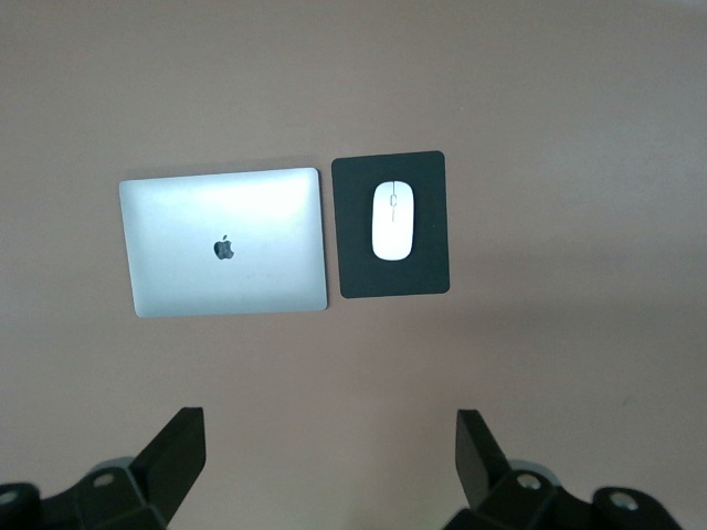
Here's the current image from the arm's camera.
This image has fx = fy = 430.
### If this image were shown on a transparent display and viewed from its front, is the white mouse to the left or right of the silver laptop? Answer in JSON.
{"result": "right"}

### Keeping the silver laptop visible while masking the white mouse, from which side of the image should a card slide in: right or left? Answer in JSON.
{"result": "right"}

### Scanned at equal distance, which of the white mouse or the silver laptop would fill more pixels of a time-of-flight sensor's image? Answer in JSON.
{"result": "the silver laptop"}

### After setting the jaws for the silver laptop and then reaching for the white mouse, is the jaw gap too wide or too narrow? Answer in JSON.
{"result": "too wide"}

